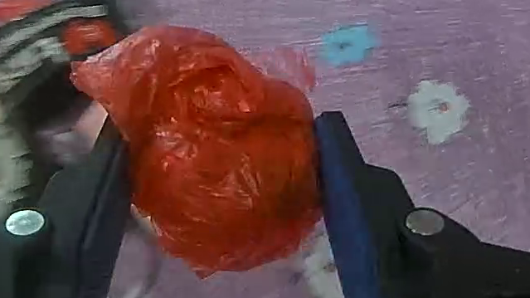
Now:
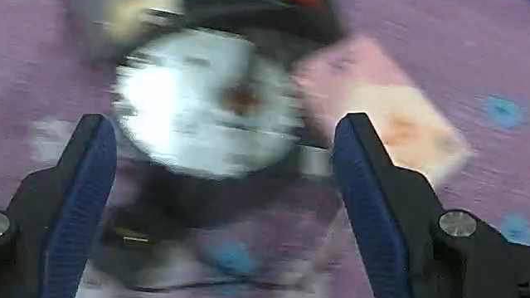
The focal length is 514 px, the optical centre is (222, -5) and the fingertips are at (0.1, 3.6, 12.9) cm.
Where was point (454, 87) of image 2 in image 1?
[279, 46]
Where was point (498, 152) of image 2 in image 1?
[342, 101]
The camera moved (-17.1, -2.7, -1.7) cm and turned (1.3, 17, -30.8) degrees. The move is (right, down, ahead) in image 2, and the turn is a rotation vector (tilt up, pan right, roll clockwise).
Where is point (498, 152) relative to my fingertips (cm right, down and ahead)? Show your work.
In image 1: (342, 101)
Lens distortion: too large to triangulate
Estimated depth ≈ 21.1 cm
Right of the camera ≈ 13.2 cm
Down from the camera ≈ 7.5 cm
From the fingertips = (right, down, depth) - fingertips = (13.2, 7.5, 21.1) - (0.1, 3.6, 12.9) = (13.1, 3.9, 8.2) cm
Is that point where the fingertips would close? no
